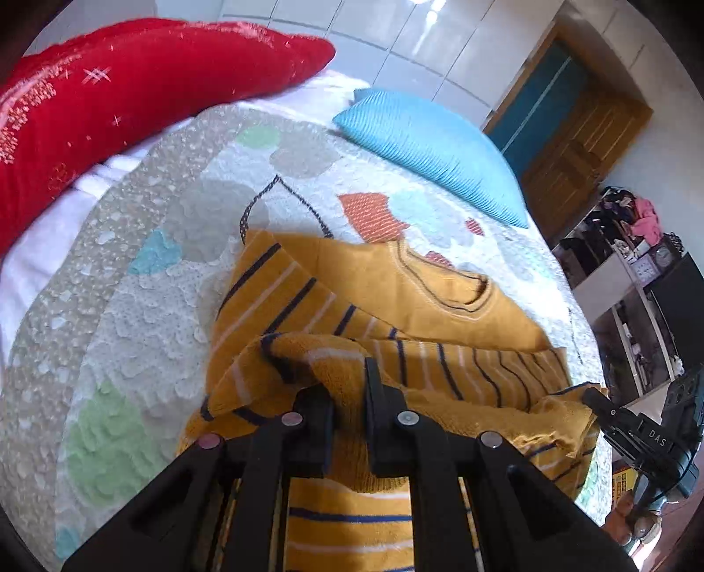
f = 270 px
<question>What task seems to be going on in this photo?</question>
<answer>A garment seems to be getting folded on a bed using grippers.</answer>
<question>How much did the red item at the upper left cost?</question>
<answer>The photo can't show what it cost, so I can't tell.</answer>
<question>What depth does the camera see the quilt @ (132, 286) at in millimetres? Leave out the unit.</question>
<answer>170</answer>
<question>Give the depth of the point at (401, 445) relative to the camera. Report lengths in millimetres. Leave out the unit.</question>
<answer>71</answer>
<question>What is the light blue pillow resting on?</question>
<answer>The bed</answer>
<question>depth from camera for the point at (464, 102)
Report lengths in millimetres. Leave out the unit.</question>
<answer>1448</answer>
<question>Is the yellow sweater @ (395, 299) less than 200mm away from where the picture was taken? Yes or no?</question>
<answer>No.</answer>
